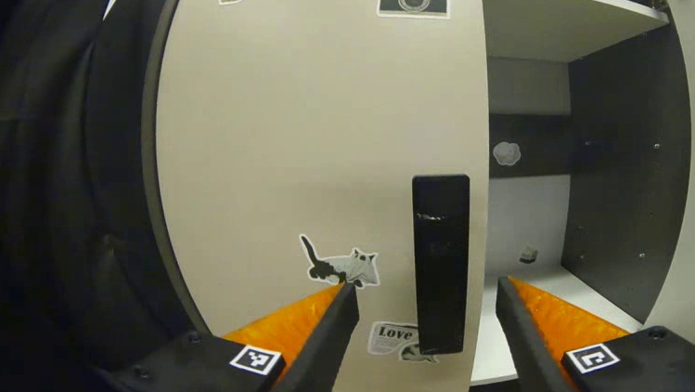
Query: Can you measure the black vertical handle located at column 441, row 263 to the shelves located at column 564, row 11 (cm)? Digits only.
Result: 30.1
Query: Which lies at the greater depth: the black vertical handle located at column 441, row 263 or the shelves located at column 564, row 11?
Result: shelves
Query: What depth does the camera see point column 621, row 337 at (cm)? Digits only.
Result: 5.9
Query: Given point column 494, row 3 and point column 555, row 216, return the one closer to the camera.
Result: point column 494, row 3
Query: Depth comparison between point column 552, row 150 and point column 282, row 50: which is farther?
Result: point column 552, row 150
